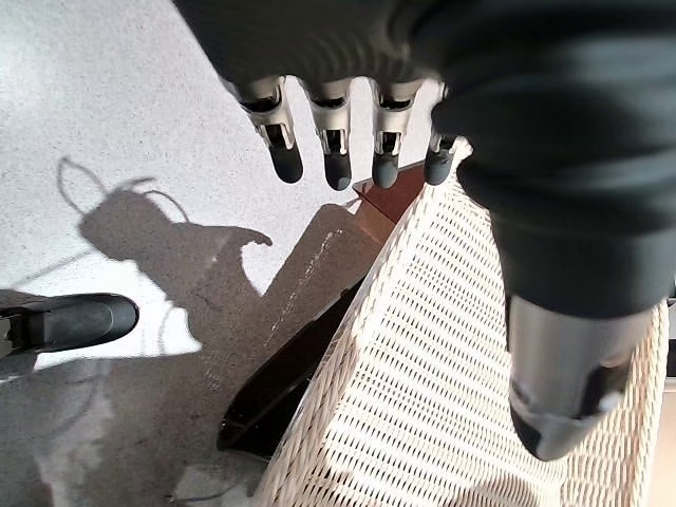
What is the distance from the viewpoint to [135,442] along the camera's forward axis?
44.2cm

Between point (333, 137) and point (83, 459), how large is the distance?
507 millimetres

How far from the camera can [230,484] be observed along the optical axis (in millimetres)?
497

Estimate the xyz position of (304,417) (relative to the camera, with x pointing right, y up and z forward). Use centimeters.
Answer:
(-2.4, -8.6, 19.6)

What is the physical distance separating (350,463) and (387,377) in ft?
0.23

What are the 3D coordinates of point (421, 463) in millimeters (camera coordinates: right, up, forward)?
(65, -161, 279)

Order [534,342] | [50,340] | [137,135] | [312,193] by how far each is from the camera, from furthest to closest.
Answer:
[312,193] → [137,135] → [50,340] → [534,342]

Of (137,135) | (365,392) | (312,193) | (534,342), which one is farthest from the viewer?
(312,193)

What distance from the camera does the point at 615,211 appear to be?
0.05 metres

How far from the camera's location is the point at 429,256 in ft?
1.03

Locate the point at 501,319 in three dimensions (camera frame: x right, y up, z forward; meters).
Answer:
(0.166, -0.050, 0.353)

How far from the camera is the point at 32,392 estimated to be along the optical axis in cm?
39.4

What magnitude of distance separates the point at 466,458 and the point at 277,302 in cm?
35.7

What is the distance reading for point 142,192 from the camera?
459 millimetres

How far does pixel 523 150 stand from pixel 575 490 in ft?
1.38

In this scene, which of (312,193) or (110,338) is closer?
(110,338)

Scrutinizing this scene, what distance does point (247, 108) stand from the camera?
115mm

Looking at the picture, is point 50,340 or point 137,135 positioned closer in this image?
point 50,340

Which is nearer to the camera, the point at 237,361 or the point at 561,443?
the point at 561,443

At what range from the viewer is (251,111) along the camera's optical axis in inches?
4.64

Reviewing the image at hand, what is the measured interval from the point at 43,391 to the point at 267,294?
0.30 m

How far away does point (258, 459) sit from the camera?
0.52 m

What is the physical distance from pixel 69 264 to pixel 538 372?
1.710ft
